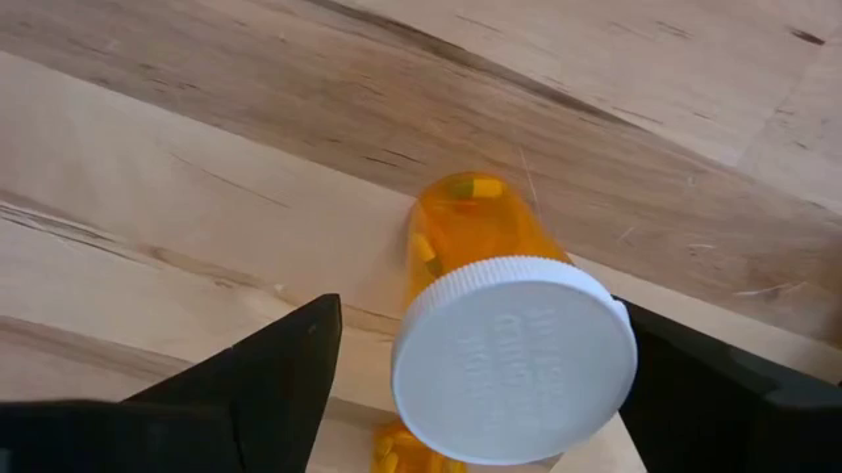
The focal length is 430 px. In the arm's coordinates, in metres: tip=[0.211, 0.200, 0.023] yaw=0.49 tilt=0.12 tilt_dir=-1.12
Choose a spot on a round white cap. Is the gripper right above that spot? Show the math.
Round white cap: pixel (513, 355)
Going straight down, the gripper lands at: (473, 310)
Error right in the picture ≈ 0.004 m
Error up in the picture ≈ 0.014 m, ignoring height (the point only appears below the landing spot because of the viewpoint)
Picture right, in the arm's axes = (cos(yaw), sin(yaw)) = (cos(0.49), sin(0.49)) = (0.882, 0.471)
Picture up, in the arm's axes = (-sin(yaw), cos(yaw)) = (-0.471, 0.882)
Move = error right × picture right + error up × picture up = 0.004 × (0.882, 0.471) + 0.014 × (-0.471, 0.882) = (-0.003, 0.014) m
Goal = tip + move = (0.211, 0.200) + (-0.003, 0.014) = (0.208, 0.214) m
Length of the move = √((-0.003)² + 0.014²) = 0.014 m
Lined up (within 0.02 m)? 0.014 < 0.02, so yes
